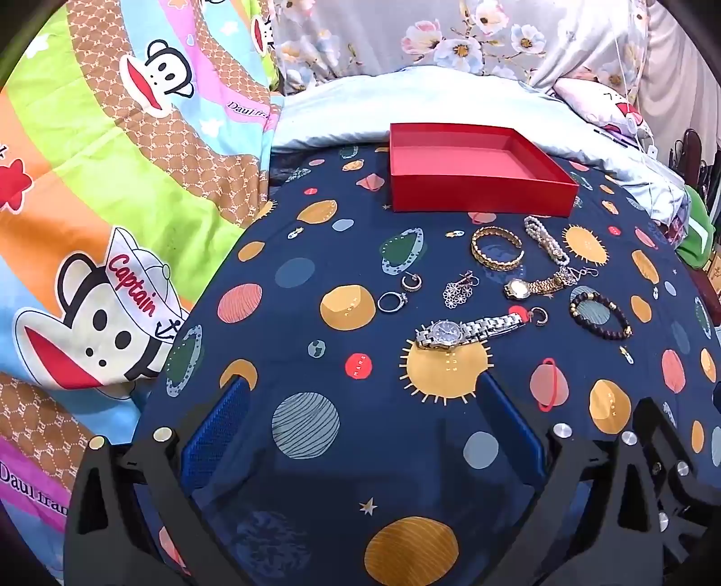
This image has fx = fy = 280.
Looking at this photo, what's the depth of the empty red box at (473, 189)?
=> 27.8 cm.
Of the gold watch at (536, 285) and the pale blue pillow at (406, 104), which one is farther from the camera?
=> The pale blue pillow.
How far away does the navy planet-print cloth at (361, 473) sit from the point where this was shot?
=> 14.3 cm.
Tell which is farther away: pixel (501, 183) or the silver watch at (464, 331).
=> Pixel (501, 183).
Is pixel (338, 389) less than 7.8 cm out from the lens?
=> No.
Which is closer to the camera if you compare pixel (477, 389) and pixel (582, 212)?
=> Pixel (477, 389).
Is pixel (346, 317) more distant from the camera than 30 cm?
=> No.
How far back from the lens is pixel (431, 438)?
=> 15.3 cm.
